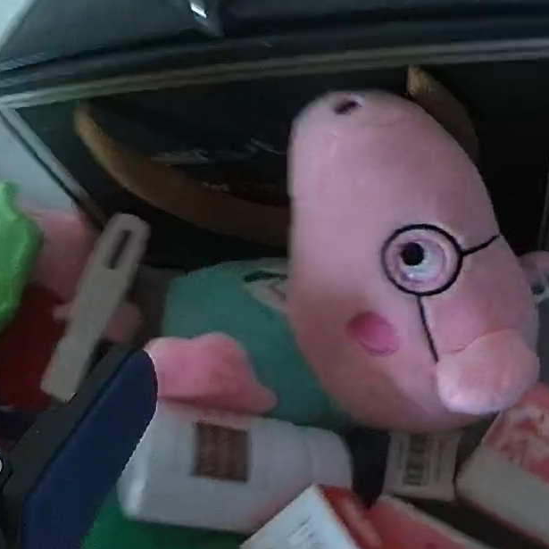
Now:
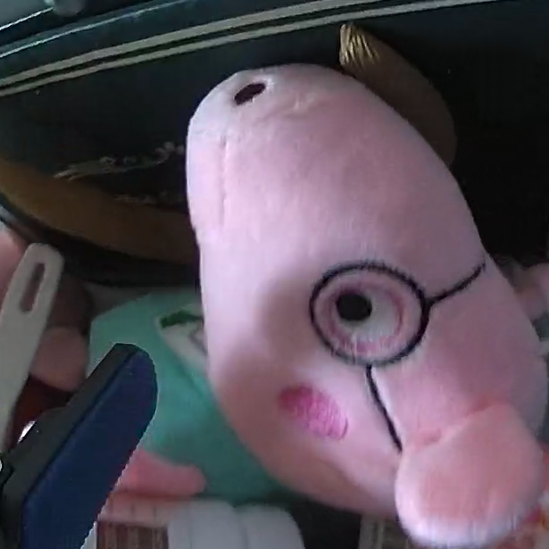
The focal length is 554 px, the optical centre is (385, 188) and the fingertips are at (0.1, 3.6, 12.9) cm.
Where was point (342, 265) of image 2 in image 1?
[407, 226]
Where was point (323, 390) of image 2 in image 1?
[384, 315]
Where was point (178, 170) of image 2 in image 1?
[271, 160]
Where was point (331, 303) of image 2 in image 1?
[397, 251]
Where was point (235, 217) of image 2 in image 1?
[332, 191]
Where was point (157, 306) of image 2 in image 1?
[238, 268]
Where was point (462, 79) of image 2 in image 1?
[487, 111]
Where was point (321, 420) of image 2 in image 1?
[379, 340]
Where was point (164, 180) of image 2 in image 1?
[244, 172]
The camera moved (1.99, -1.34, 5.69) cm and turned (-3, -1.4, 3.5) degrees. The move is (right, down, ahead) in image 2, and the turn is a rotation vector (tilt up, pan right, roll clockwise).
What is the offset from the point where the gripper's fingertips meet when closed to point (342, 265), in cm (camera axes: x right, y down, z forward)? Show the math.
Match in image 1: (407, 226)
Lens distortion: small
Corrected for the turn = (407, 226) rotated by (3, 1.4, -3.5) degrees = (422, 195)
Disparity in x = 422 - 342 = 80 px
Pixels from centre = 422 - 385 = 37 px
Depth = (focal length · move right - pixels from centre · move ahead) / disparity = (554 · 1.99 - 37 · 5.69) / 80 = (1102.46 - 210.53) / 80 = 891.93 / 80 = 11.1 cm
Right of the camera = (x - centre x) · depth / focal length = (342 - 385) · 11.1 / 554 = -0.9 cm
Down from the camera = (y - centre y) · depth / focal length = (265 - 188) · 11.1 / 554 = 1.5 cm
Offset = (right, down, depth) - fingertips = (-0.9, 1.5, 11.1) - (0.1, 3.6, 12.9) = (-1.0, -2.1, -1.8) cm
Between the fingers? no
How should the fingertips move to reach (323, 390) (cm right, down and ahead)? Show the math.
Match in image 1: (384, 315)
Lens distortion: small
Corrected for the turn = (384, 315) rotated by (3, 1.4, -3.5) degrees = (404, 284)
Disparity in y = 284 - 390 = -106 px
Pixels from centre = 284 - 188 = 96 px
Depth = (focal length · move down - pixels from centre · move ahead) / disparity = (554 · (-1.34) - 96 · 5.69) / (-106) = (-742.36 - 546.24) / (-106) = -1288.6 / (-106) = 12.2 cm
Right of the camera ≈ -1.4 cm
Down from the camera ≈ 4.7 cm
Offset = (right, down, depth) - fingertips = (-1.4, 4.7, 12.2) - (0.1, 3.6, 12.9) = (-1.5, 1.1, -0.7) cm
Between the fingers? yes
